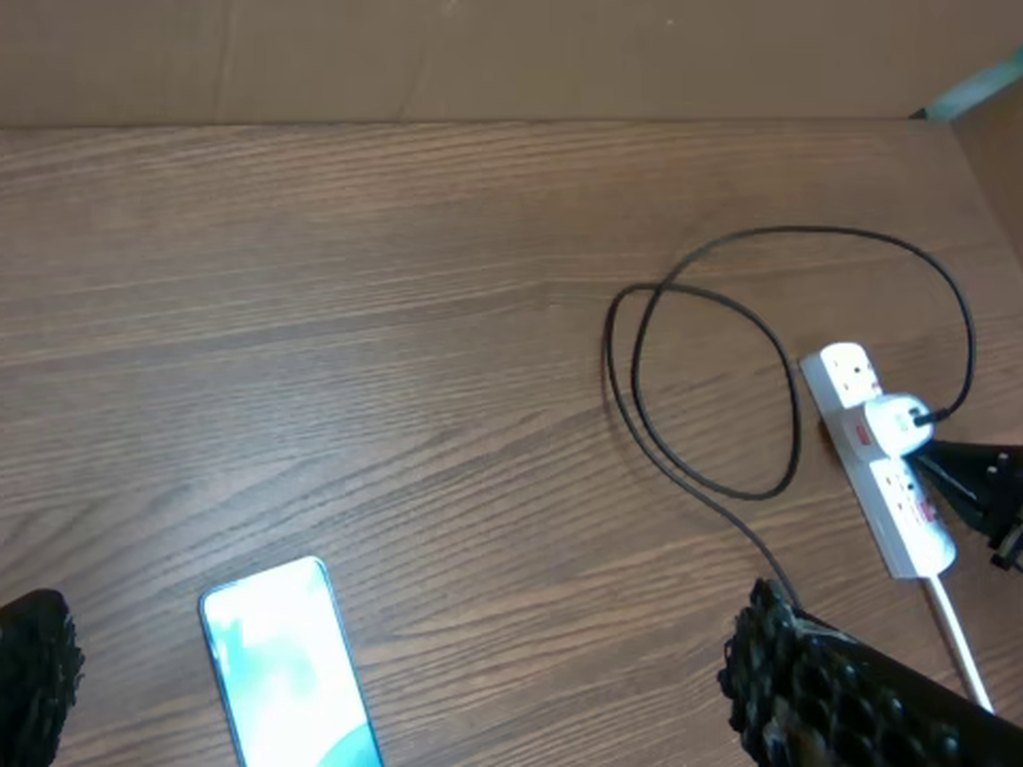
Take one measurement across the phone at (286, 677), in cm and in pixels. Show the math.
Physical span ~ 7.5 cm
Endpoints: (223, 696), (350, 659)
Apparent span = sqrt((350 - 223)**2 + (696 - 659)**2) = 132 px
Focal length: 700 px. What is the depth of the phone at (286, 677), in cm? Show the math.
Depth = focal length * physical span / apparent span = 700 * 7.5 / 132 = 39.8 cm
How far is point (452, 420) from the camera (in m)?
0.498
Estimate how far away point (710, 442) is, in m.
0.570
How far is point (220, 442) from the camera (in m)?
0.438
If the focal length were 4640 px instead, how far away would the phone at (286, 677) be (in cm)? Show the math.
Depth = focal length * physical span / apparent span = 4640 * 7.5 / 132 = 263.6 cm
